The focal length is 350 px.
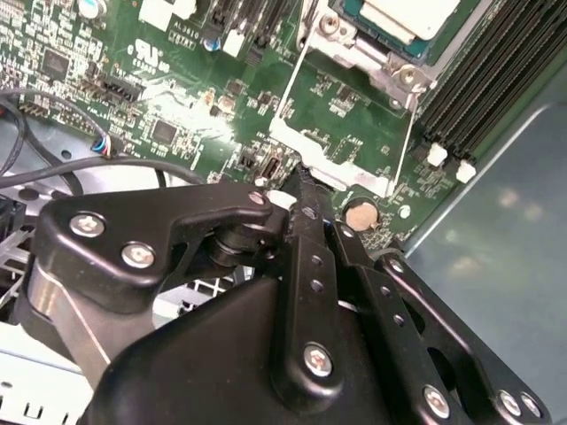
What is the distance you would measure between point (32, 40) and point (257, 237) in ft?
0.490

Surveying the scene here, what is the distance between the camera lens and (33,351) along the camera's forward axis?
15.9cm

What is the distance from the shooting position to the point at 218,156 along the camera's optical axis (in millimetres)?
196

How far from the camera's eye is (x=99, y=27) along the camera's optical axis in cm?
16.1

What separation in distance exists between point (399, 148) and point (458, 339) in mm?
123

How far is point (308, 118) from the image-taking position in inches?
7.31

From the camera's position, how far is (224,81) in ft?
0.576

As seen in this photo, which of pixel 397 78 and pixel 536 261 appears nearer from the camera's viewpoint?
pixel 397 78

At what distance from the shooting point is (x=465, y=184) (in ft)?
0.664

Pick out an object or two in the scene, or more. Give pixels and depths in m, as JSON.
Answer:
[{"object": "motherboard", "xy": [176, 105], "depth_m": 0.181}]

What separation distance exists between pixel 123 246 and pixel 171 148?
133 millimetres

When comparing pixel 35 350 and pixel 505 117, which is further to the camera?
pixel 505 117

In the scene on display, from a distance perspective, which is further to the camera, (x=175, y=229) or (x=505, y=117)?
(x=505, y=117)

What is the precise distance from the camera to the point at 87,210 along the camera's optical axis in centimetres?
7.3

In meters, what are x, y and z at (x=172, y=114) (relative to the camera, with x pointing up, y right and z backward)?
(0.050, -0.057, -0.183)

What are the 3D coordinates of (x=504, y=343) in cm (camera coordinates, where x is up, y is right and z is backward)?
(-10.8, 18.0, -28.1)

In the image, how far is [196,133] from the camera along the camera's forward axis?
0.189 m

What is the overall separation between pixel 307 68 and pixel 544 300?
0.240 metres
